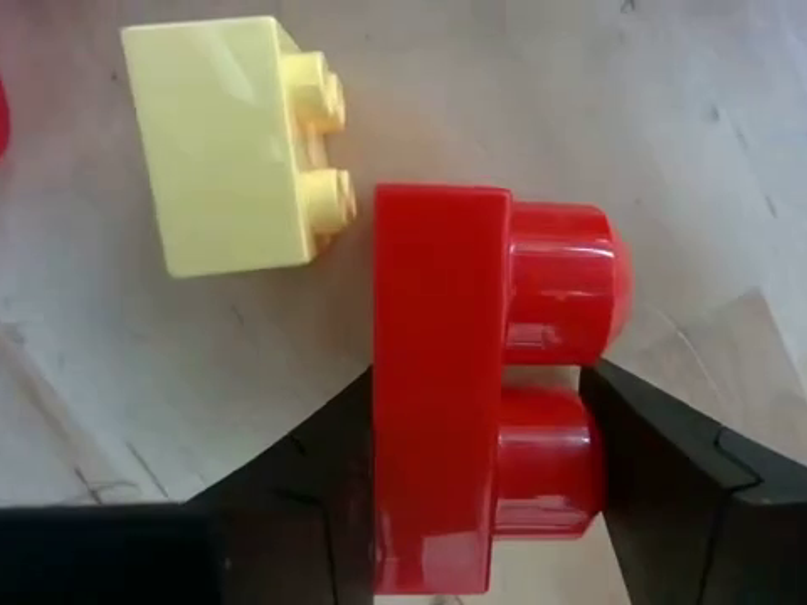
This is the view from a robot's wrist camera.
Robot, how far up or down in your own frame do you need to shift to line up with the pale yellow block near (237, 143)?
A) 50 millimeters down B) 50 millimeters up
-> B) 50 millimeters up
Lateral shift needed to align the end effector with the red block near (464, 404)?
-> 8 millimeters to the left
